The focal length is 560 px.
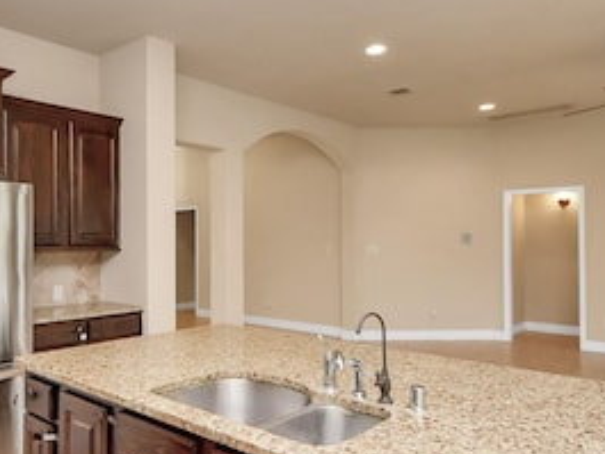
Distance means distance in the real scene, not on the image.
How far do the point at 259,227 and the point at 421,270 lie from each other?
8.17ft

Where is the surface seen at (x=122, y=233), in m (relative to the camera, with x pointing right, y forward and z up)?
(-1.46, 4.27, -0.06)

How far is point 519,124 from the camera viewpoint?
775 cm

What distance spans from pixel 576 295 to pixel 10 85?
7810mm

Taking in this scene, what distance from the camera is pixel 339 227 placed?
7970 millimetres

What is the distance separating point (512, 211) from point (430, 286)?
152cm

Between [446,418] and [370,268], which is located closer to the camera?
[446,418]

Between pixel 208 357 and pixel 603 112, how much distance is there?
645 centimetres

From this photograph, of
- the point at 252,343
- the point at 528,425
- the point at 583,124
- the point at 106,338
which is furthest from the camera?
the point at 583,124

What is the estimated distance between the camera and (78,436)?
6.20 feet

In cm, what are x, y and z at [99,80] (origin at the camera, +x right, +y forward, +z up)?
(-173, 452, 122)

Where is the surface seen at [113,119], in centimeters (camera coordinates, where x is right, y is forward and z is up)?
(-149, 415, 82)

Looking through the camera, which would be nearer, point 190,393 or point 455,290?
point 190,393

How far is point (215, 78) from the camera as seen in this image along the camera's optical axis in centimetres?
527

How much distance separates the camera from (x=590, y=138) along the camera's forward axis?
7266mm

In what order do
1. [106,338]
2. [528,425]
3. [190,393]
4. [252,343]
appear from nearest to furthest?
1. [528,425]
2. [190,393]
3. [252,343]
4. [106,338]

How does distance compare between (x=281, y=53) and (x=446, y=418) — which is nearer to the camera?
(x=446, y=418)

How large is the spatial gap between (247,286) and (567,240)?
4752mm

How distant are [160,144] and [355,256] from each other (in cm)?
408

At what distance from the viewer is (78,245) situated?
3898 millimetres

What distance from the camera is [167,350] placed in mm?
2438

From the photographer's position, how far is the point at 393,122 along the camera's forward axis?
7.51m

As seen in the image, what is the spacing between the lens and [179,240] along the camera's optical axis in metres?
9.65
